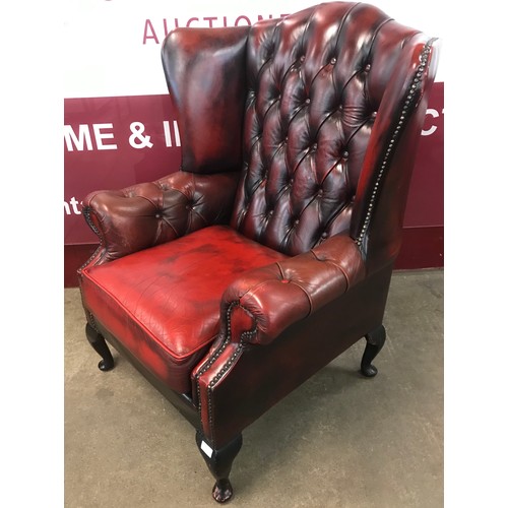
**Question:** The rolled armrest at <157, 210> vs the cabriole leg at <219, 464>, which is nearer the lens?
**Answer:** The cabriole leg

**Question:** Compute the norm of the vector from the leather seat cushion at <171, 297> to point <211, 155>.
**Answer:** 1.8 feet

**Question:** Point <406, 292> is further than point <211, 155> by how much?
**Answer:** 1.2 feet

